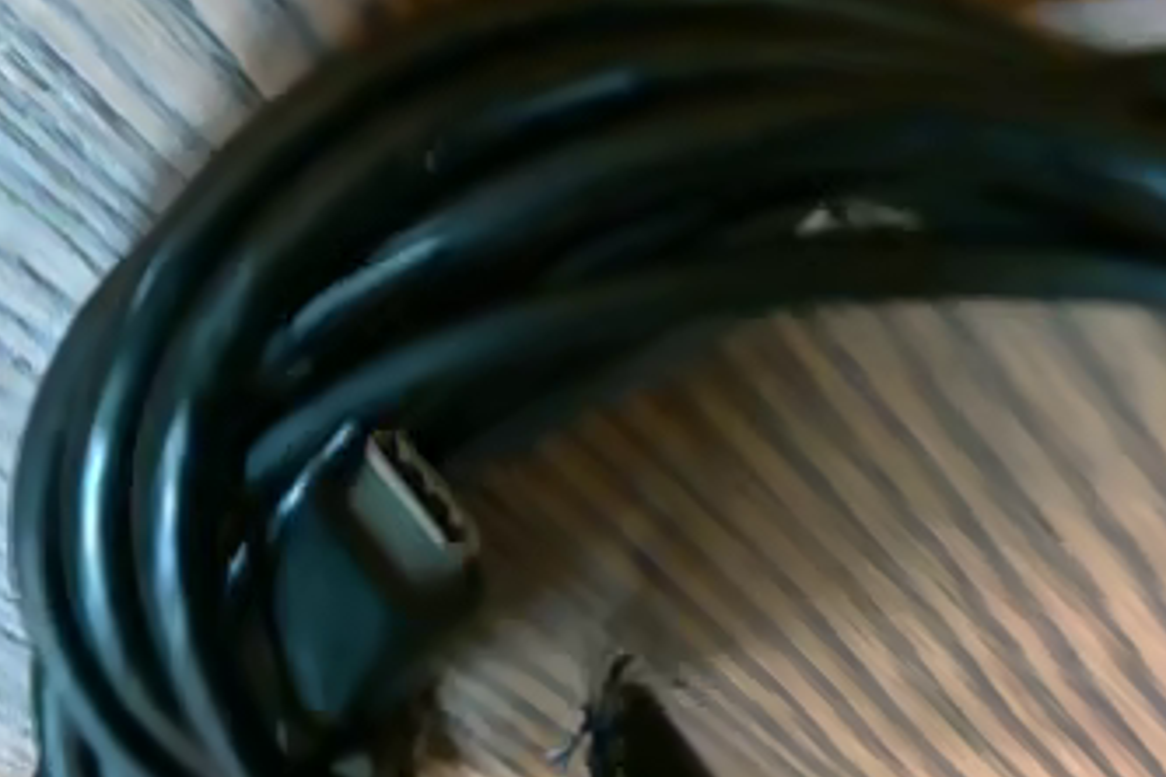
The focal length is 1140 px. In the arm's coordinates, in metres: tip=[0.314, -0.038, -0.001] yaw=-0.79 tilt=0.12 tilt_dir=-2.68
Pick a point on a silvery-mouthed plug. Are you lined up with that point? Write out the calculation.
Silvery-mouthed plug: at (411, 512)
Spot straight below the gripper: (508, 663)
Gap right in the picture ≈ -0.006 m
Gap up in the picture ≈ 0.028 m
Picture right, in the arm's axes = (cos(yaw), sin(yaw)) = (cos(-0.79), sin(-0.79)) = (0.704, -0.710)
Picture up, in the arm's axes = (-sin(yaw), cos(yaw)) = (0.710, 0.704)
Move = gap right × picture right + gap up × picture up = -0.006 × (0.704, -0.710) + 0.028 × (0.710, 0.704) = (0.016, 0.024) m
New position = tip + move = (0.314, -0.038) + (0.016, 0.024) = (0.330, -0.014) m
Length of the move = √(0.016² + 0.024²) = 0.029 m
Lined up (within 0.02 m)? 0.029 ≥ 0.02, so no
